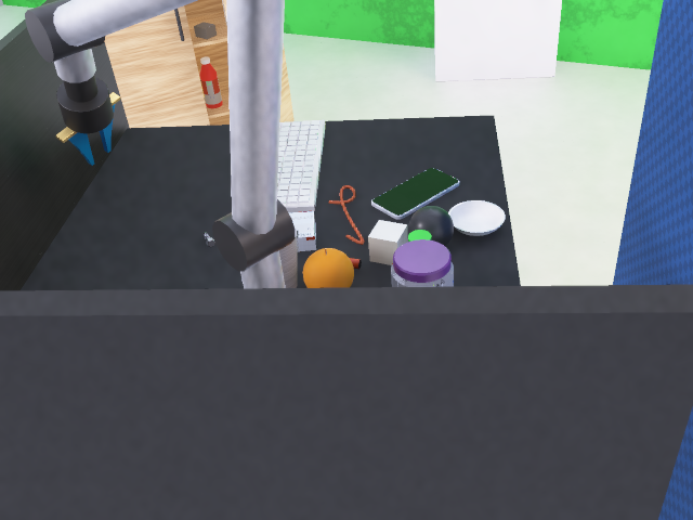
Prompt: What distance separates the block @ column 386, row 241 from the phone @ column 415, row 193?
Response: Approximately 0.185 m.

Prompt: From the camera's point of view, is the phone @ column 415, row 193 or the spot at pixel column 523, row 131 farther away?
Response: The spot at pixel column 523, row 131.

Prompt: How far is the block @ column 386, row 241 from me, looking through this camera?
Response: I'd estimate 1.067 m.

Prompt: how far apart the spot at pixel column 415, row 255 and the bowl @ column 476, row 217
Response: That's roughly 0.285 m.

